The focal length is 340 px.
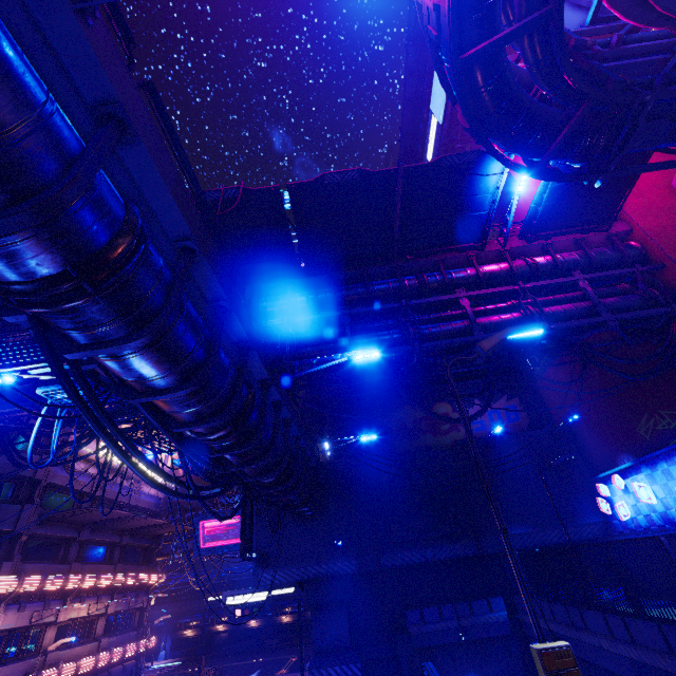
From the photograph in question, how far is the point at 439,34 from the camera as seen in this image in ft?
25.3

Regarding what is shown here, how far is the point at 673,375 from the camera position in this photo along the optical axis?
575 inches

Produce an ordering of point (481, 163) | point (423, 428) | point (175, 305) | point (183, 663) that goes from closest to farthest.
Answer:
point (175, 305), point (481, 163), point (423, 428), point (183, 663)

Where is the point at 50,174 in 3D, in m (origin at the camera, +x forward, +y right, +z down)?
(3.26, -2.77, -1.57)

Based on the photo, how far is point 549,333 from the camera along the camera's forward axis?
44.8ft

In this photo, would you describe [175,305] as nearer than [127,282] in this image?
No

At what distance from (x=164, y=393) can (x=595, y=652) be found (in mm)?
15778

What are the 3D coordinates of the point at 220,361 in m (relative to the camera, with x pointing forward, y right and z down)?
(6.80, -2.37, 0.48)

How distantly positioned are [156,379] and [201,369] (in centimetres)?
72

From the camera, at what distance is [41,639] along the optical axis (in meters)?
21.4

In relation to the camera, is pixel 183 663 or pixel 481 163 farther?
pixel 183 663

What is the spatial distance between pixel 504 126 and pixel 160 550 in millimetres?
48538

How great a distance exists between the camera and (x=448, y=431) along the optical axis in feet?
81.5

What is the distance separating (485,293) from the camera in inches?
560

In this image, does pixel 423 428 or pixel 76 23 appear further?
pixel 423 428

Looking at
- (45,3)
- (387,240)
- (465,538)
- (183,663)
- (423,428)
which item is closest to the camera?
(45,3)

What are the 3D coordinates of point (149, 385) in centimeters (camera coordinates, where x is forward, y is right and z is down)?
(578, -322, 80)

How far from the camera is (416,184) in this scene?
1289 centimetres

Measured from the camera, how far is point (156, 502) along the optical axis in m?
34.5

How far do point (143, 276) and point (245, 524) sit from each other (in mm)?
20556

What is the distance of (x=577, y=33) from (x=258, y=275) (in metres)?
14.3

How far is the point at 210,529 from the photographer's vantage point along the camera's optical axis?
38.2 metres

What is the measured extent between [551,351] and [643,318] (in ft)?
12.0
